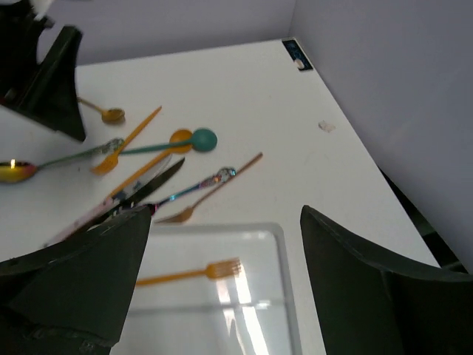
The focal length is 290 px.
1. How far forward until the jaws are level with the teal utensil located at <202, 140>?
0.282 meters
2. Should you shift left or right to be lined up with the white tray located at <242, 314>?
right
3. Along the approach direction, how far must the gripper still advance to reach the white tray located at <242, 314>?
0.021 meters
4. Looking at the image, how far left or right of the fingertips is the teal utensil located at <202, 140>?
left 0.053 meters
